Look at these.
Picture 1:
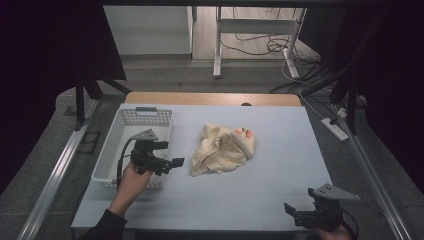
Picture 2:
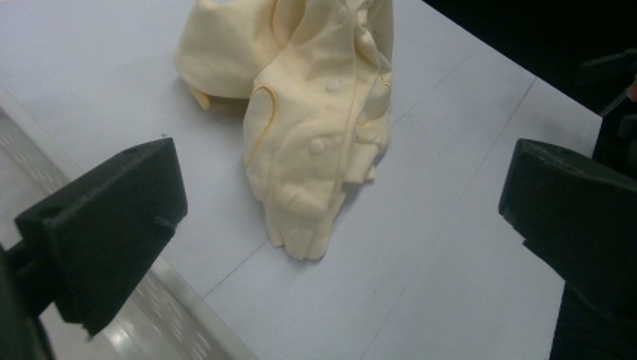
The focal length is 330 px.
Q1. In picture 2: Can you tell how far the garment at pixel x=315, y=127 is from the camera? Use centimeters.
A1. 19.1

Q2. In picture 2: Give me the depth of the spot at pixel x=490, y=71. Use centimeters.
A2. 45.4

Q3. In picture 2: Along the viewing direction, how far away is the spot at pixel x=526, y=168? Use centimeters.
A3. 7.7

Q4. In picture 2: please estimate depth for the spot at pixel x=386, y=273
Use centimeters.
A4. 23.1

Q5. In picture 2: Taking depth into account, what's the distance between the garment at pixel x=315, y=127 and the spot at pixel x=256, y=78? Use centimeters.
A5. 5.6

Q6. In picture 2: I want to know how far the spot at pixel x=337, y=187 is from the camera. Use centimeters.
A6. 19.8

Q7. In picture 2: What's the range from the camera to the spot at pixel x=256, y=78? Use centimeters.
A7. 21.0

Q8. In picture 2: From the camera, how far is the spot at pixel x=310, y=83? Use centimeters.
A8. 21.3

